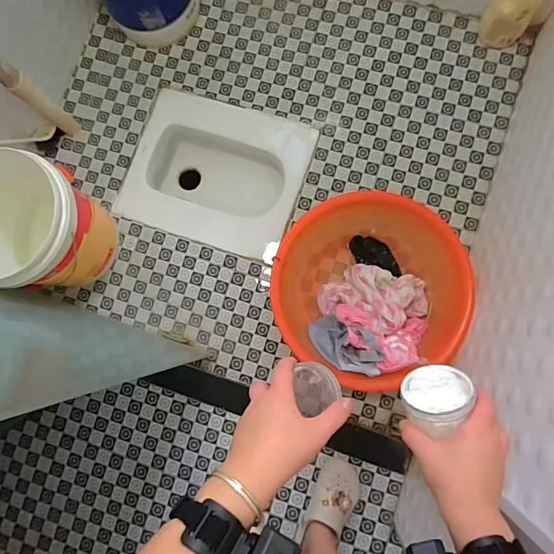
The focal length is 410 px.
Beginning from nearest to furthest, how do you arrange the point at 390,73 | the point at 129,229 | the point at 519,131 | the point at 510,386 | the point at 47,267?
the point at 390,73, the point at 510,386, the point at 47,267, the point at 519,131, the point at 129,229

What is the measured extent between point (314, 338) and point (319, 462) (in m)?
0.322

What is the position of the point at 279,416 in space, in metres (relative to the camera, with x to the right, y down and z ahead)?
(0.002, 0.134, 0.392)

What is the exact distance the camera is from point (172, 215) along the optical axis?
4.224 feet

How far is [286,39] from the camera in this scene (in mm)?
1264

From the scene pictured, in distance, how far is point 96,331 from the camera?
118.1cm

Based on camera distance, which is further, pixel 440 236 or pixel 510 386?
pixel 440 236

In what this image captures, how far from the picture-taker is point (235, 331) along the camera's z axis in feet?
3.797

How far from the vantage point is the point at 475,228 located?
1.134 metres

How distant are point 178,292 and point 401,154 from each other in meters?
0.757

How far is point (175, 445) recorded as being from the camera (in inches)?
43.71

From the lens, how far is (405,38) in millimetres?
1242

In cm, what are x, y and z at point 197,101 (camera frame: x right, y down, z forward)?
(-24.4, -54.3, 126.6)

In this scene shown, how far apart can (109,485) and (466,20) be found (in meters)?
1.697

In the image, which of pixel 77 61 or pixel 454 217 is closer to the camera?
pixel 454 217

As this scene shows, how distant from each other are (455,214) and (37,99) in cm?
119.7

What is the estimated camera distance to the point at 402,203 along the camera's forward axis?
1053 millimetres

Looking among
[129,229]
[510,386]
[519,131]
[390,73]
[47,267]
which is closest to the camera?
[390,73]

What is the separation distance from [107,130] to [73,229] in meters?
0.492

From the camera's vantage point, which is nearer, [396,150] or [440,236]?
[440,236]

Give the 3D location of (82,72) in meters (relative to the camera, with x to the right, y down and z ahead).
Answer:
(-0.616, -0.649, 1.299)

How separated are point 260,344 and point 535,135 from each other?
2.769ft

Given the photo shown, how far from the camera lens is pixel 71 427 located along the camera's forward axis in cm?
115.5
